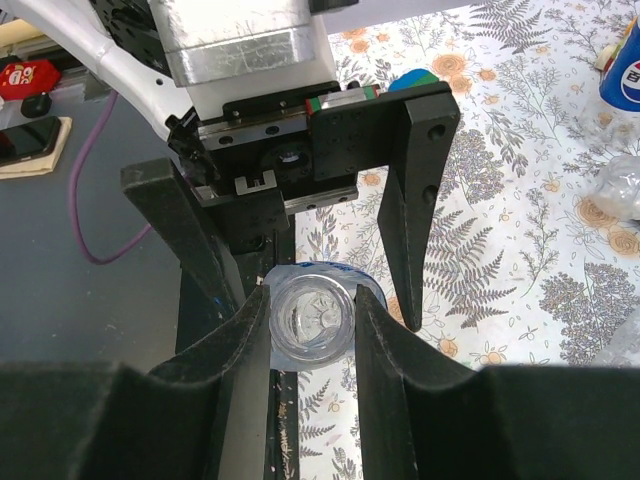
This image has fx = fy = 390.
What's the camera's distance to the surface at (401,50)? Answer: 58.0cm
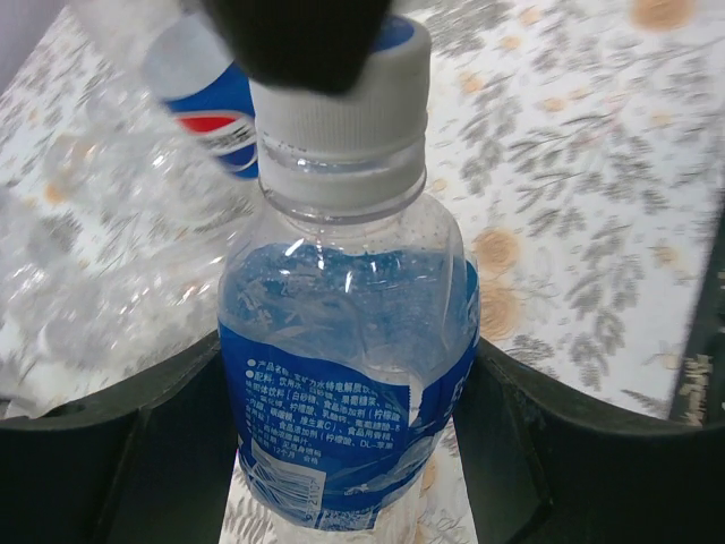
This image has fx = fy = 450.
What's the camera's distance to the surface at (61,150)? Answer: 44.9cm
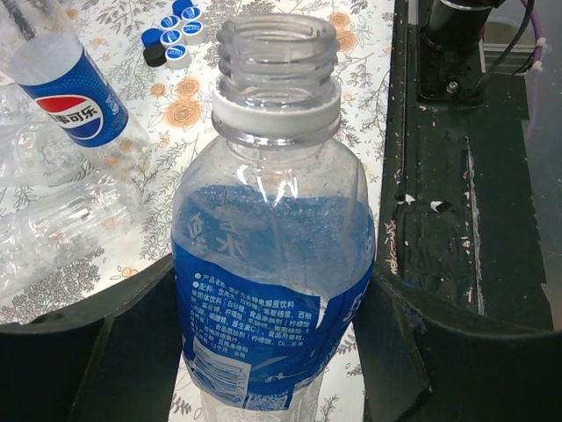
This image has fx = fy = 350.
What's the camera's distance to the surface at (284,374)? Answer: 10.9cm
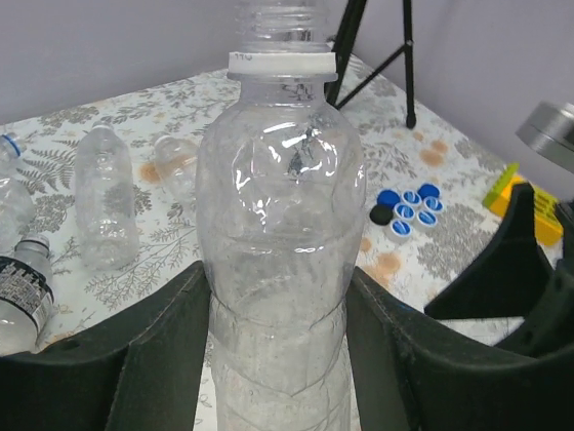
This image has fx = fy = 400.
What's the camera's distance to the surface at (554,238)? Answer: 55.5cm
